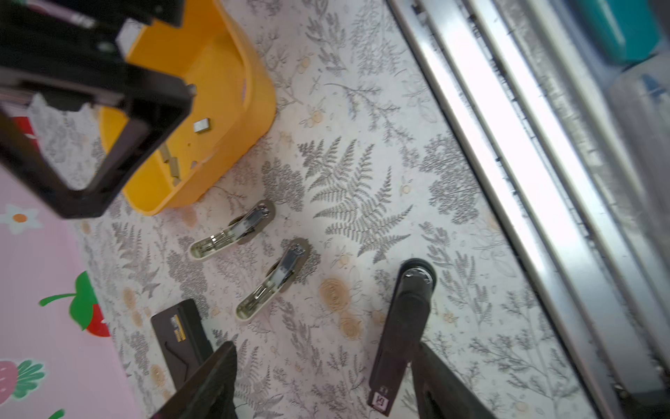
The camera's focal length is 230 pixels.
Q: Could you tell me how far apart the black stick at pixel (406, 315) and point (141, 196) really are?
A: Approximately 0.358 m.
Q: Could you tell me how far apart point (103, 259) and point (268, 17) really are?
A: Approximately 0.526 m.
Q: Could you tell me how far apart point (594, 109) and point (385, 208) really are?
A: Approximately 0.171 m.
